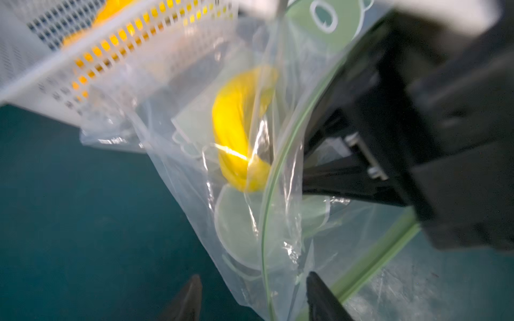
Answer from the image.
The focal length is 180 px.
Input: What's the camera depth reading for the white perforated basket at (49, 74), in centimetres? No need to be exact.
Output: 17
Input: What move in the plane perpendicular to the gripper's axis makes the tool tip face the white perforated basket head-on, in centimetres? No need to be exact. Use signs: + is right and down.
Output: [-20, -8]
